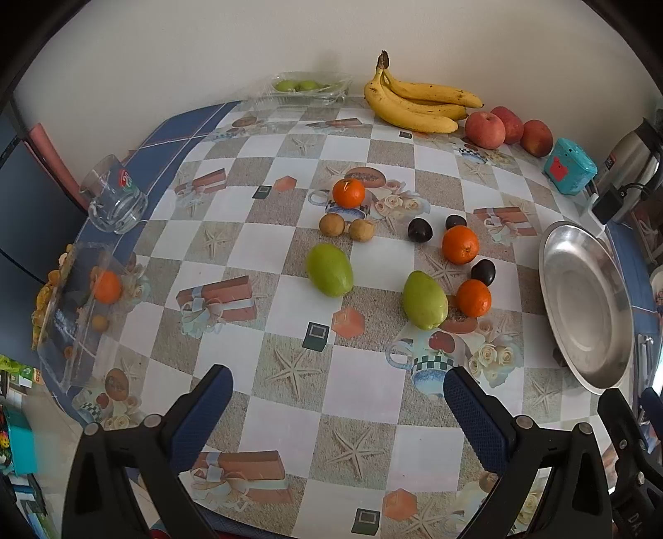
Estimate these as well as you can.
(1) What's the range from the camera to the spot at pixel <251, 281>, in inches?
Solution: about 10.0 inches
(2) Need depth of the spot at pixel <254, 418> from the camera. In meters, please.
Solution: about 0.198 meters
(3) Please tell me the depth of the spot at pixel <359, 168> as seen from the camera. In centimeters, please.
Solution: about 31.2 centimeters
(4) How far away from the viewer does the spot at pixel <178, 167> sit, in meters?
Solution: about 0.352 meters
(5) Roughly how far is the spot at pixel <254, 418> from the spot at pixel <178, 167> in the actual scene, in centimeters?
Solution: about 42.3 centimeters
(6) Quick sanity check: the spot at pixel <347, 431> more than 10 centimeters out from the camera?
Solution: yes
